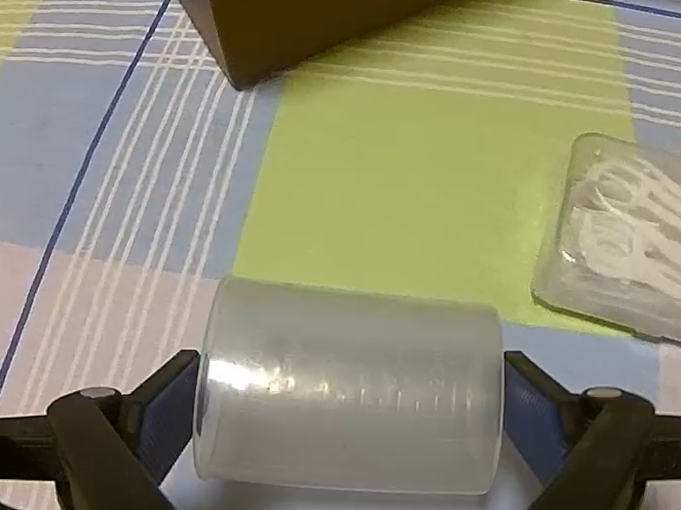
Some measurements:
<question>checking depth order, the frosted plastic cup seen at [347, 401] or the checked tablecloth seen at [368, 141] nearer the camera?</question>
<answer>the frosted plastic cup</answer>
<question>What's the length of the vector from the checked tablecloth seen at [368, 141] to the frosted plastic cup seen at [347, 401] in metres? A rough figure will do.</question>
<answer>0.13 m</answer>
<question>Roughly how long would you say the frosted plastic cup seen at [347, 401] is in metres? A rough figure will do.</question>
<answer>0.07 m</answer>
